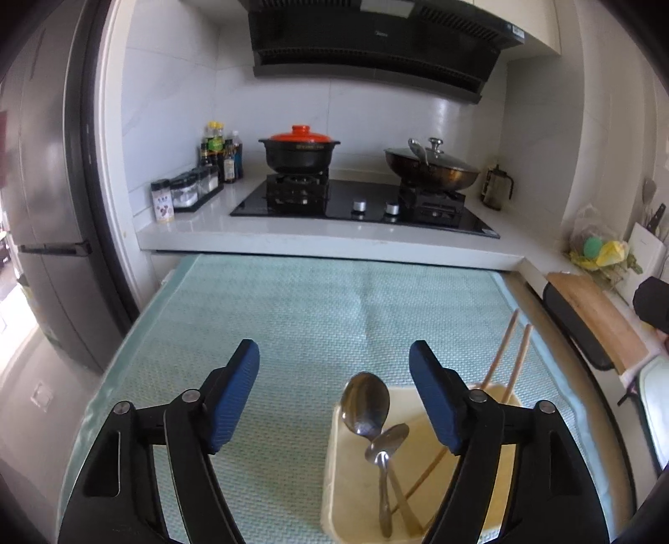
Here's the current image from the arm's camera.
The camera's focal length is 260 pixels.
Q1. At what distance from the camera does point 339,491 appear? Reply in plain English.
A1. The distance from the camera to point 339,491 comes out to 7.6 inches.

Q2. At what distance from the camera does the table at 292,309 appear? Reply in plain English.
A2. The distance from the camera to the table at 292,309 comes out to 17.3 inches.

Q3. At what distance from the camera does point 463,321 appear? Reply in plain English.
A3. The distance from the camera to point 463,321 comes out to 17.1 inches.

Q4. At what distance from the camera does point 553,240 appear? Reply in plain English.
A4. The distance from the camera to point 553,240 comes out to 25.0 inches.

Q5. At what distance from the camera does point 362,221 appear? Reply in plain English.
A5. The distance from the camera to point 362,221 comes out to 24.8 inches.

Q6. At what distance from the camera does point 373,152 appear? Reply in plain English.
A6. The distance from the camera to point 373,152 comes out to 38.3 inches.

Q7. In this picture, how far from the camera is point 292,165? Reply in plain English.
A7. The camera sees point 292,165 at a depth of 27.5 inches.

Q8. The table at 292,309 and point 463,321: distance? Reply in plain English.
A8. The real-world distance between the table at 292,309 and point 463,321 is approximately 12.4 inches.

